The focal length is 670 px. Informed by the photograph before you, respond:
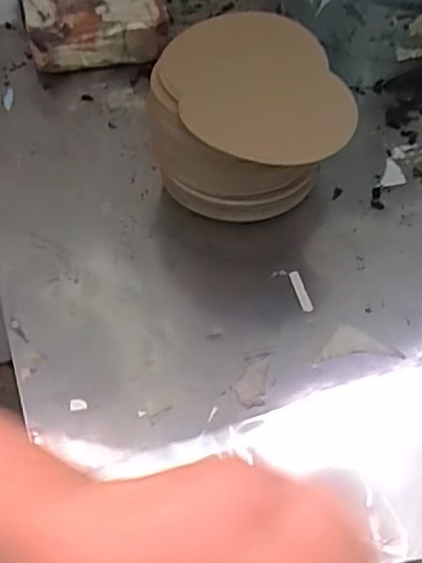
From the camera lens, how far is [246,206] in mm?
571

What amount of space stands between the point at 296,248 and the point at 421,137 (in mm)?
195

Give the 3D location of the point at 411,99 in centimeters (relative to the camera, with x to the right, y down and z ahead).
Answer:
(20.8, -18.7, 71.0)

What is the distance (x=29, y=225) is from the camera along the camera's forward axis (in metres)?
0.576

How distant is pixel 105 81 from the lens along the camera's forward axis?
28.24 inches

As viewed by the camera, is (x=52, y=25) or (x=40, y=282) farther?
(x=52, y=25)

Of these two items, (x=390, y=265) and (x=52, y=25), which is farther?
(x=52, y=25)

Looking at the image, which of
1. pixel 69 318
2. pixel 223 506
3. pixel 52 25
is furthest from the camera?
pixel 52 25

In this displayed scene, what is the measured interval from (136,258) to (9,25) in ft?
1.141

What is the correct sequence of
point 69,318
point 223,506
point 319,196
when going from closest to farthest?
1. point 223,506
2. point 69,318
3. point 319,196

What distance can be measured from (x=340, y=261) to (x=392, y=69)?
253 mm

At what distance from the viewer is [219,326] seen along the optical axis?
52.3cm

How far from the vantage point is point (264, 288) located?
55.2 centimetres

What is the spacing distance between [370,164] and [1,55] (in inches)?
15.84

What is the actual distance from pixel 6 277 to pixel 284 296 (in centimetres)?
22.8

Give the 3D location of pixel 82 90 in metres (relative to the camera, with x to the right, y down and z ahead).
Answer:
(-0.134, -0.197, 0.707)

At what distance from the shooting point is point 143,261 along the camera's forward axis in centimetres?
57.1

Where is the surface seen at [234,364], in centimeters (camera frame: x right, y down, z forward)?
(1.7, 6.2, 49.7)

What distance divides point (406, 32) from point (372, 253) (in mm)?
248

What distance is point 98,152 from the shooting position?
2.128 ft

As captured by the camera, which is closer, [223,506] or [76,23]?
[223,506]

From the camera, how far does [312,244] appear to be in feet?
1.933

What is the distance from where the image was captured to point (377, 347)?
509mm
